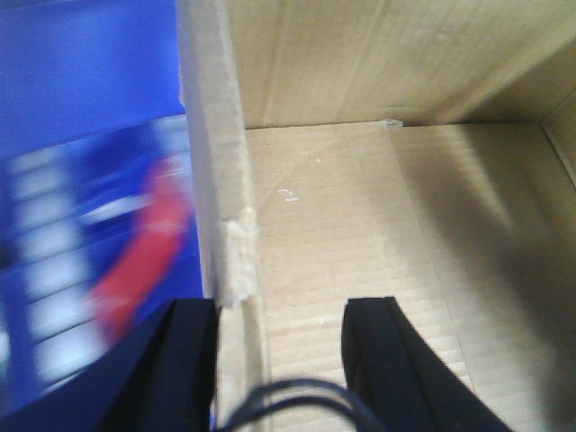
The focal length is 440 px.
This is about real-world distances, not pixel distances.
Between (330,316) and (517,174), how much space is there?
206 mm

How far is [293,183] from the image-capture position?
1.097 feet

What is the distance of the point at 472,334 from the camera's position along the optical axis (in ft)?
0.997

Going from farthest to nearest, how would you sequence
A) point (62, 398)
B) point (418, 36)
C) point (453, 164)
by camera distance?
point (453, 164)
point (418, 36)
point (62, 398)

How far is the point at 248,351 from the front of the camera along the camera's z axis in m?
0.095

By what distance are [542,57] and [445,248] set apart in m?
0.155

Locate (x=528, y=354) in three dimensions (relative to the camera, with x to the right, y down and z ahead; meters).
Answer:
(0.174, 0.108, 0.308)

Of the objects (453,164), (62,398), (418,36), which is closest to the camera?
(62,398)

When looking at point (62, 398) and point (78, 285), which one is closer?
point (62, 398)

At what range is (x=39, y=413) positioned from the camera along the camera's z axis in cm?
6.4

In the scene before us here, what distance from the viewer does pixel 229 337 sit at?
3.79 inches

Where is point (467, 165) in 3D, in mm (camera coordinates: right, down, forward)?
(158, -27, 370)

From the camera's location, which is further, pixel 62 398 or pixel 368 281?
pixel 368 281

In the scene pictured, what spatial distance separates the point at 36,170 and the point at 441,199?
327 millimetres

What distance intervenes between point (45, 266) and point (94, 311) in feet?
0.173

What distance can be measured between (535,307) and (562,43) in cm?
18.9

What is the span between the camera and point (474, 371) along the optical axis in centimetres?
29.4

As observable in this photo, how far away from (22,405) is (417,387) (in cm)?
27.7

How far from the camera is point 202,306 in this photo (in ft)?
0.328

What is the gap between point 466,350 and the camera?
0.300 m

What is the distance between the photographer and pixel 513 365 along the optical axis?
302 millimetres

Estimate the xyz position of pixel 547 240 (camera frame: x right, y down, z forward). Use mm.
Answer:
(209, 34, 345)
